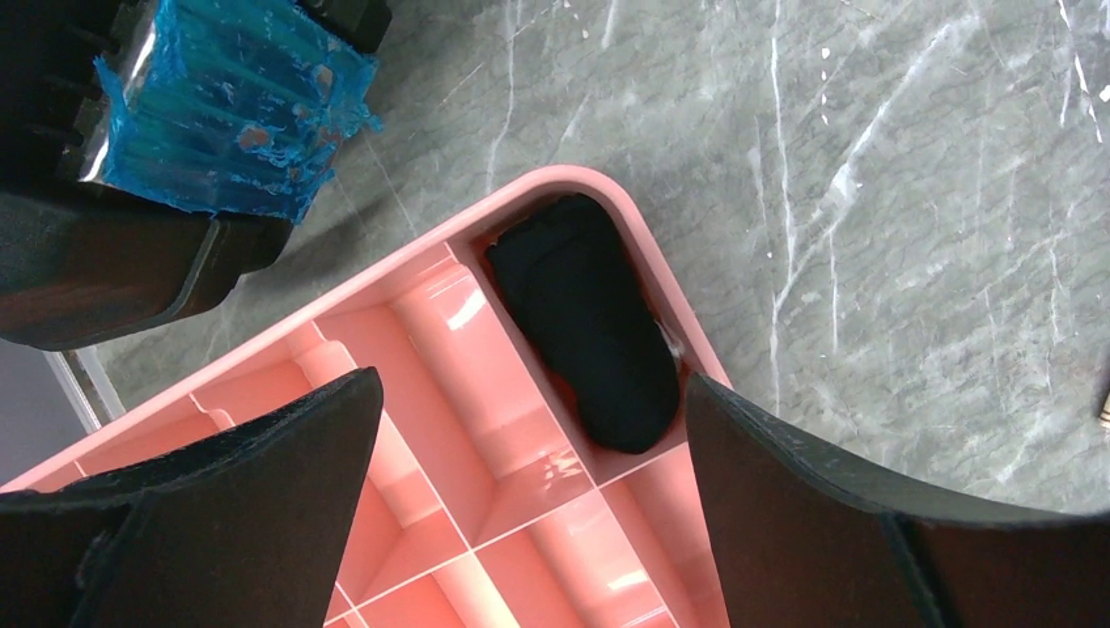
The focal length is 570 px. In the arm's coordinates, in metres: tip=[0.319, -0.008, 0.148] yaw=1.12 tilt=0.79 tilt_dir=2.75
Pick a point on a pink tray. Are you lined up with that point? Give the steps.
Pink tray: at (598, 548)
Spot straight below the gripper: (551, 340)
Gap right in the picture ≈ 0.021 m
Gap up in the picture ≈ -0.120 m
Picture right, in the arm's axes = (cos(yaw), sin(yaw)) = (cos(1.12), sin(1.12)) = (0.436, 0.900)
Picture up, in the arm's axes = (-sin(yaw), cos(yaw)) = (-0.900, 0.436)
Move = gap right × picture right + gap up × picture up = 0.021 × (0.436, 0.900) + (-0.120) × (-0.900, 0.436) = (0.117, -0.033) m
New position = tip + move = (0.319, -0.008) + (0.117, -0.033) = (0.436, -0.041) m
Distance to move = √(0.117² + (-0.033)²) = 0.122 m
Lined up (within 0.02 m)? 0.122 ≥ 0.02, so no
